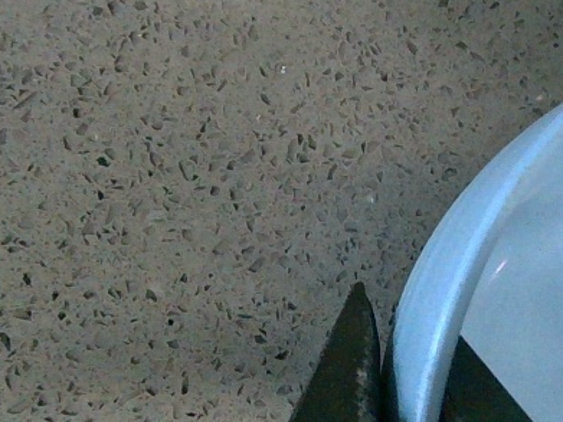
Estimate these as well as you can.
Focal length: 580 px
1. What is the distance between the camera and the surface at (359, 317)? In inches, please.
3.4 in
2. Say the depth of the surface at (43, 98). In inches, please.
5.1 in
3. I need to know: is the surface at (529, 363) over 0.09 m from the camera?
yes
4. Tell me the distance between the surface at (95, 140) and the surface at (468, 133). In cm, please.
9.2 cm
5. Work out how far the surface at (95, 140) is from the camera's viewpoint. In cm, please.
13.0 cm
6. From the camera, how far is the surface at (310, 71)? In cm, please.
14.1 cm
